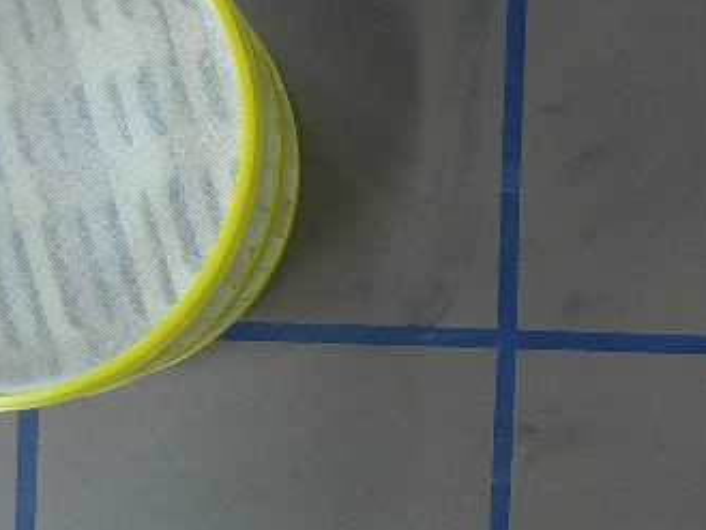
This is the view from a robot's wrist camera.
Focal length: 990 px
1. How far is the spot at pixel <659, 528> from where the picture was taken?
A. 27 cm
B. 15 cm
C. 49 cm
C
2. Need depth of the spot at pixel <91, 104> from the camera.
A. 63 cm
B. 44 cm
B
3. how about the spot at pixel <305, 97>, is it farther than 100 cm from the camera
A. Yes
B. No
B
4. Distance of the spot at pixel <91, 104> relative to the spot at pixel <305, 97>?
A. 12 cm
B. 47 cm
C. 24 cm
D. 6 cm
A
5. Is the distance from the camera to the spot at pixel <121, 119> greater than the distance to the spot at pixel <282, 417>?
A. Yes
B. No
B
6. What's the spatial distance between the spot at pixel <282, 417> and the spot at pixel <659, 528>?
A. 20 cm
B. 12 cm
A
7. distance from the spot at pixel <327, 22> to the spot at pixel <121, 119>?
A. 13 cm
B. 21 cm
A
